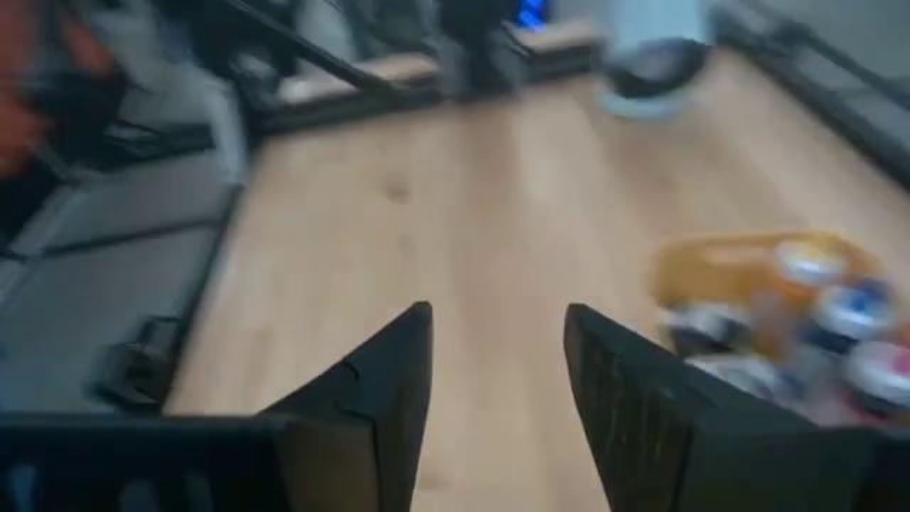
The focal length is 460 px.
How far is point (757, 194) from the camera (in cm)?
46.4
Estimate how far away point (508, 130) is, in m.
0.621
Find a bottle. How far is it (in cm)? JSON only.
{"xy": [806, 268], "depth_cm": 28.9}
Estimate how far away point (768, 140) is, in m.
0.516
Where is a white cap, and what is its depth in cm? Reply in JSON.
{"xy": [876, 369], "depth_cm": 24.5}
